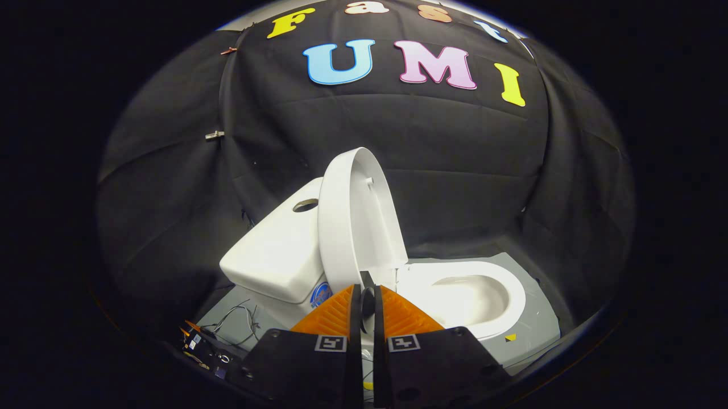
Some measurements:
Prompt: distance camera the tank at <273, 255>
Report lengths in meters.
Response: 0.183

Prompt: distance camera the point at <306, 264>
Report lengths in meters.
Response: 0.176

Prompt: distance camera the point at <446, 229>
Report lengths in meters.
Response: 0.981

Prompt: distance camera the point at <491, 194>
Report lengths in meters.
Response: 0.823

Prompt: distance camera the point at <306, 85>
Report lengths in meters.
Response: 0.605

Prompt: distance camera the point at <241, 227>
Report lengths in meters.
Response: 0.922

